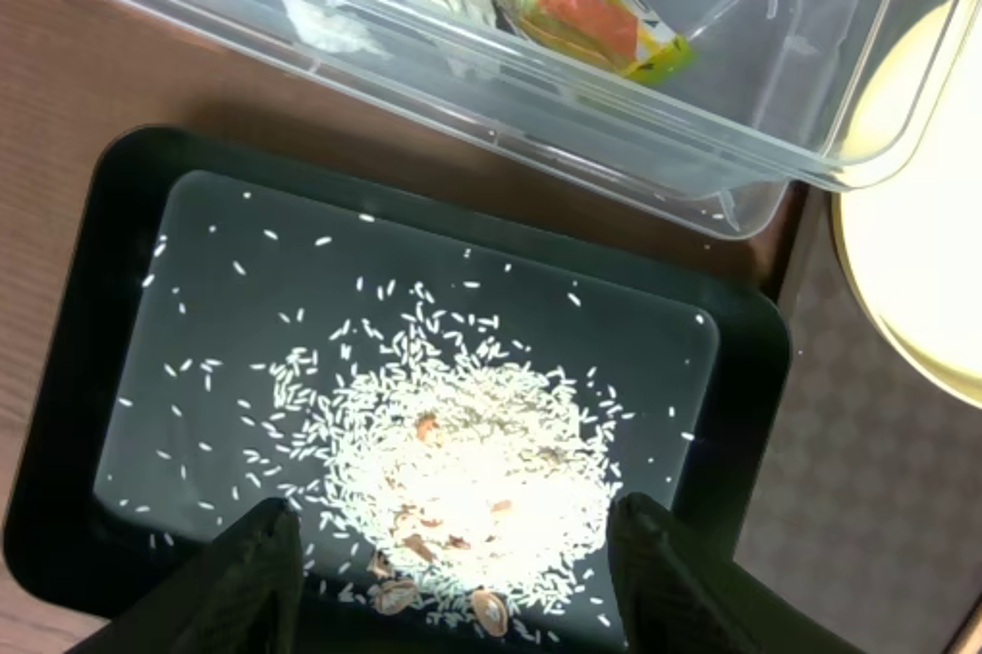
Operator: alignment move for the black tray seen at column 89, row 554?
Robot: left by 6.0 inches / down by 5.5 inches
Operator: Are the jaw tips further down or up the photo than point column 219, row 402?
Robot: down
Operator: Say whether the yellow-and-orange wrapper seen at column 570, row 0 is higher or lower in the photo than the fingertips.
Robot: higher
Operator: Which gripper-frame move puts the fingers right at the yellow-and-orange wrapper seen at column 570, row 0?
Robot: right by 2.0 inches / up by 2.9 inches / forward by 8.3 inches
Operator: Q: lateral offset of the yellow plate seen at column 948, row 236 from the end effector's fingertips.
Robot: right by 8.6 inches
